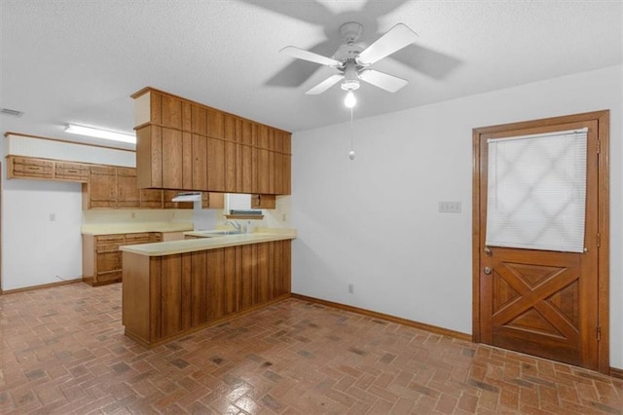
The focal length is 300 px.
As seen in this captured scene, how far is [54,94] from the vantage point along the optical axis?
3.00 metres

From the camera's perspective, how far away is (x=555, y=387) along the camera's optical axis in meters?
2.30

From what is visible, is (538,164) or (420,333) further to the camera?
(420,333)

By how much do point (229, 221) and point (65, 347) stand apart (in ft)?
10.2

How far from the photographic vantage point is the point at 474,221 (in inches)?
121

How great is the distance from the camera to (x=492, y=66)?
8.04 feet

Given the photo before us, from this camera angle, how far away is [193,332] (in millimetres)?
3287

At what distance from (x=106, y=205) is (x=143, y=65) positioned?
4083 millimetres

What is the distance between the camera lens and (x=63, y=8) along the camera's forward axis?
5.66 feet

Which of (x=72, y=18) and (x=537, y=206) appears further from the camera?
(x=537, y=206)

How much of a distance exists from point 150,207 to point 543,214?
6484 mm

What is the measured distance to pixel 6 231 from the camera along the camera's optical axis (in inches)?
185

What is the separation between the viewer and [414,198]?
3459 millimetres

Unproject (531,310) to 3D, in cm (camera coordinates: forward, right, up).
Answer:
(282, 210, -98)

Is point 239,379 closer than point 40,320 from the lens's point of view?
Yes

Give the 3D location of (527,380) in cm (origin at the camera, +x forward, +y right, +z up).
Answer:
(239, 174, -139)

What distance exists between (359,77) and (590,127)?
6.95 feet

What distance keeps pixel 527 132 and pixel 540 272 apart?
1.33m

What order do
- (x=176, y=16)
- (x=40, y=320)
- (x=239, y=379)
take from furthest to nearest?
(x=40, y=320) → (x=239, y=379) → (x=176, y=16)

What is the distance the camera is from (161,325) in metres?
3.02

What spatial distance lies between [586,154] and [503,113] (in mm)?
763

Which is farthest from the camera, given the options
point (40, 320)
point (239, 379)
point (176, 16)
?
point (40, 320)

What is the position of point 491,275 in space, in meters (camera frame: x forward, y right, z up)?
(3.02, 1.83, -0.69)
